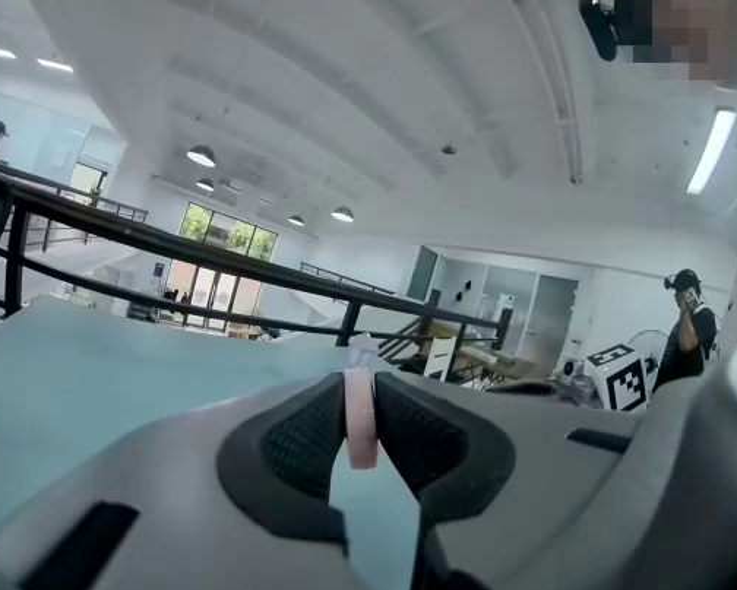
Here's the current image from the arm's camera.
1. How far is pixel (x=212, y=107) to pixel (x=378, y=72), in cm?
Somewhere around 335.1 centimeters.
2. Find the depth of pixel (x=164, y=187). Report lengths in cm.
I'd estimate 437.0 centimeters.
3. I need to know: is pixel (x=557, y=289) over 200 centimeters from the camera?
Yes.
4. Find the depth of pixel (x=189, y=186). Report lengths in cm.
Roughly 465.9 centimeters from the viewpoint.
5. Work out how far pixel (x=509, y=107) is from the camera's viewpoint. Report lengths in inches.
About 74.9 inches.
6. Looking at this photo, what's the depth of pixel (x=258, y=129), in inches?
Roughly 137.7 inches from the viewpoint.
